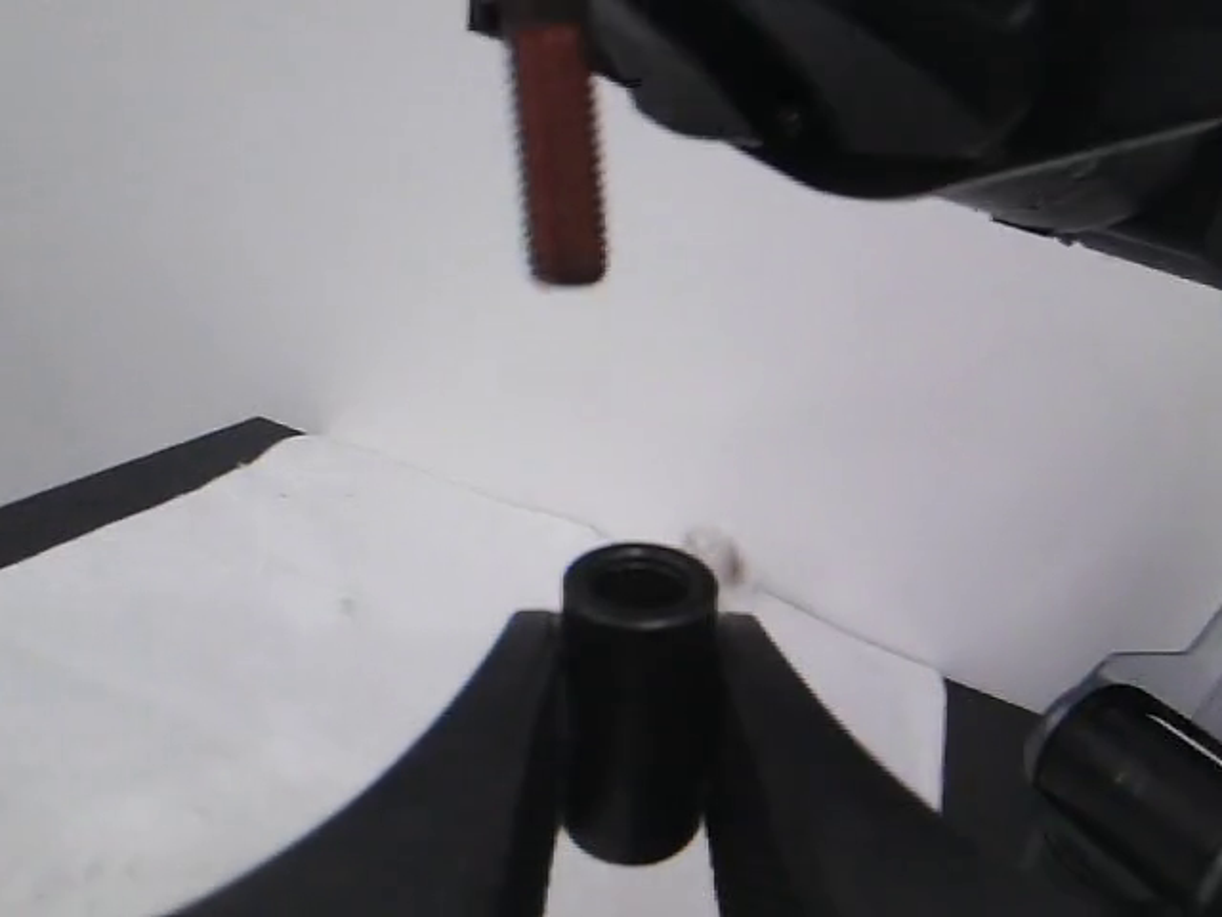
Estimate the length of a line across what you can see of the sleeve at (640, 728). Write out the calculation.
True span ≈ 3.7 cm
Endpoints: (640, 543), (640, 864)
Apparent span = 864 - 543 = 321 px
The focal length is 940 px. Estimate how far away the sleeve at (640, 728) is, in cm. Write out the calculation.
Distance from the camera = focal length · true span / apparent span = 940 · 3.7 / 321 = 10.8 cm
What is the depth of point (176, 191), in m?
0.839
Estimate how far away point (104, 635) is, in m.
0.572
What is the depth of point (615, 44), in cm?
13.7
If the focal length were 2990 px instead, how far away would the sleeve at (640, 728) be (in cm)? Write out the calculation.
Distance from the camera = focal length · true span / apparent span = 2990 · 3.7 / 321 = 34.5 cm
